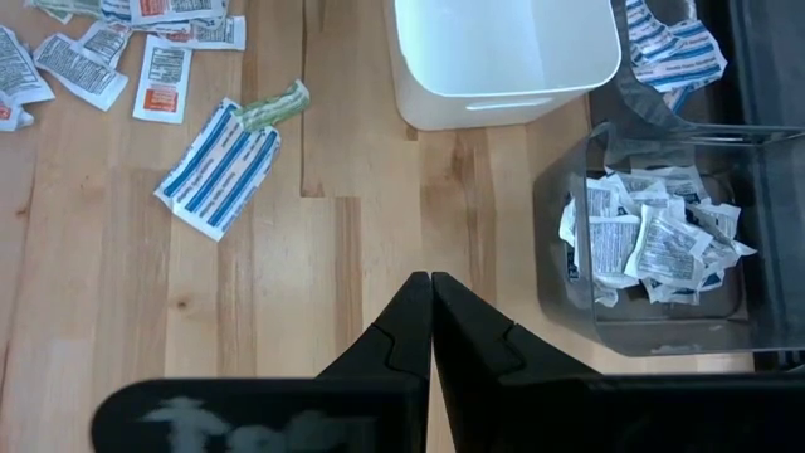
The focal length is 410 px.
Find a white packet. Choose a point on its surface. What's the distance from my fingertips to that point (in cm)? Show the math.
Where the fingertips would meet: pixel (440, 294), depth: about 10.9 cm
White packet: pixel (160, 101), depth: about 29.0 cm
Ahead = object depth - fingertip depth = 29.0 - 10.9 = 18.1 cm
Right of the fingertips: about -18.2 cm
Down from the fingertips: about -10.7 cm
Distance = sqrt(ahead^2 + right^2 + down^2) = sqrt(18.1^2 + (-18.2)^2 + (-10.7)^2) = 27.8 cm
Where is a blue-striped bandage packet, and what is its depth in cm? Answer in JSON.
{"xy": [694, 67], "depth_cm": 32.8}
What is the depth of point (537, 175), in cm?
32.5
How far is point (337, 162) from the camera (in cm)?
30.3
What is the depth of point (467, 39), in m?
0.33
